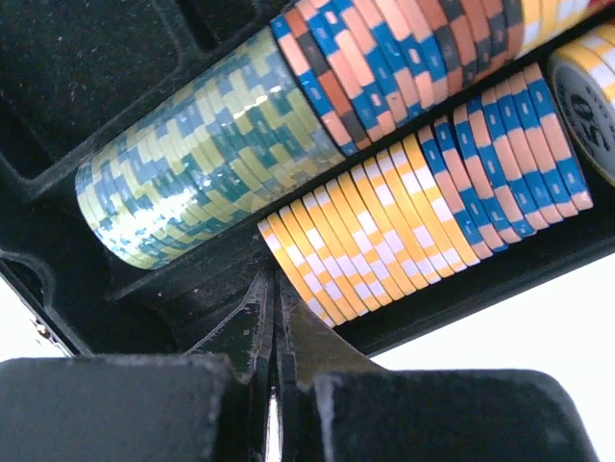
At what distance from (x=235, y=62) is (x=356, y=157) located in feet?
0.153

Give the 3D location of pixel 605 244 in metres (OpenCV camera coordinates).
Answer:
(0.086, 0.004, 0.125)

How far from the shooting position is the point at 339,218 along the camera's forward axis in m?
0.122

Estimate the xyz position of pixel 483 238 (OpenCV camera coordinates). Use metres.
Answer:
(0.050, 0.002, 0.122)

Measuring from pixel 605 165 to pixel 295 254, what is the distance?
8.8 cm

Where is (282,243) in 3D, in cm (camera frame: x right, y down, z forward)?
(-0.8, 0.4, 12.6)

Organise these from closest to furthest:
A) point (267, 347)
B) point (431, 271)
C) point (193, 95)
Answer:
point (267, 347)
point (193, 95)
point (431, 271)

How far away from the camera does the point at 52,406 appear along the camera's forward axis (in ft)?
0.097

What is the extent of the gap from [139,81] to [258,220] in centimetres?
6.1

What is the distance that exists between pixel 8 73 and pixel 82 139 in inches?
1.29

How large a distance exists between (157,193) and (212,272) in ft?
0.150

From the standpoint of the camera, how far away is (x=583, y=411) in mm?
177

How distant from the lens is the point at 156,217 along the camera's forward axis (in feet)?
0.380

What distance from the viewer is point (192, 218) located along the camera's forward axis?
0.383ft

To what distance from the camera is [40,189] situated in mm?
128

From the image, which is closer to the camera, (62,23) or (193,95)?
(193,95)

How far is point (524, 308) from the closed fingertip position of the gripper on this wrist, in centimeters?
9.4

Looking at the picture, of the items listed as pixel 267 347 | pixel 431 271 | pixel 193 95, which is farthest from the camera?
pixel 431 271

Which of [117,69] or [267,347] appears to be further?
[117,69]

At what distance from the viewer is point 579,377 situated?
170 mm

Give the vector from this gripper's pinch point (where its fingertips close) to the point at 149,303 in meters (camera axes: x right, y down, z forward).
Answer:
(-0.048, 0.011, 0.005)

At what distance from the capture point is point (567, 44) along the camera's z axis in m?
0.111

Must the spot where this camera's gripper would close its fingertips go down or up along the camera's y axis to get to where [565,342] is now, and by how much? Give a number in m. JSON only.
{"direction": "down", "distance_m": 0.025}

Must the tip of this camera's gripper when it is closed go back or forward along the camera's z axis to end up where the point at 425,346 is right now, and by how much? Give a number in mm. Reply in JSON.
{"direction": "forward", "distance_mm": 20}

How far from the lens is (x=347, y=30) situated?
0.311 feet

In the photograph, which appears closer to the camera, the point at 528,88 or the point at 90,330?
the point at 528,88

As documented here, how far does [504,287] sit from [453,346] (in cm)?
4.6
